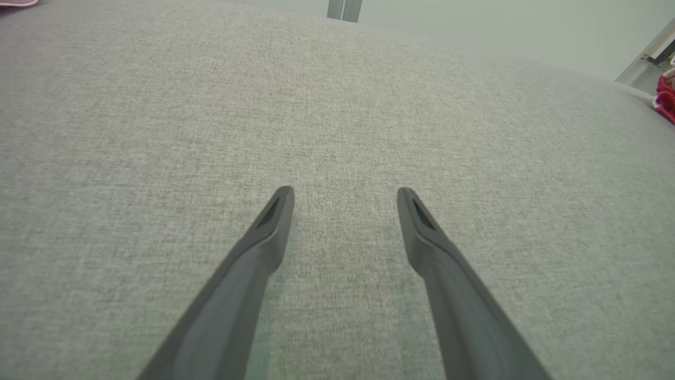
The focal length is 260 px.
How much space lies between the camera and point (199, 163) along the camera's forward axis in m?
0.123

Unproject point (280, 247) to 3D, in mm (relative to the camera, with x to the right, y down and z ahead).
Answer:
(-18, 22, 85)

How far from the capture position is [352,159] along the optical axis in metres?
0.142

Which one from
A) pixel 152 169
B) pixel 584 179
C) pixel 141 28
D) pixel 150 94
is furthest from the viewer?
pixel 141 28

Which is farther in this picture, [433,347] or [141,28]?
[141,28]

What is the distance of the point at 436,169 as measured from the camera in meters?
0.149

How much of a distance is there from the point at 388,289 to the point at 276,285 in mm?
45

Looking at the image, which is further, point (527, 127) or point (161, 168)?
point (527, 127)

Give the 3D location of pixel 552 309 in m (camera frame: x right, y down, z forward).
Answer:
(0.097, 0.058, 0.112)

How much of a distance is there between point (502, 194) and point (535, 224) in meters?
0.022

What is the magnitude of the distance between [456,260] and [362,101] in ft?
0.441

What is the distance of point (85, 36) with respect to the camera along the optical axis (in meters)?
0.178

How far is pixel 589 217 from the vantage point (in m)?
0.149

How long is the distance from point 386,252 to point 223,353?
0.243ft

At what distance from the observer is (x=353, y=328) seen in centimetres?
9.4

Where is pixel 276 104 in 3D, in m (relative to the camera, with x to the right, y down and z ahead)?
(-0.037, -0.048, 0.159)

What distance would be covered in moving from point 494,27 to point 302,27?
65.7 centimetres

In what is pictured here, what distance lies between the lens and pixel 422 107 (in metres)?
0.188

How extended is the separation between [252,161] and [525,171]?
0.168 meters

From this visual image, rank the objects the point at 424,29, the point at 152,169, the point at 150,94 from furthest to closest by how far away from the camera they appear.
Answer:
the point at 424,29 → the point at 150,94 → the point at 152,169

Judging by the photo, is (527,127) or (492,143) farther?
(527,127)

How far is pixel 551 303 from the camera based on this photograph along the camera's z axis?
11.3 centimetres

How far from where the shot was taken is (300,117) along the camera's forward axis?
156 mm
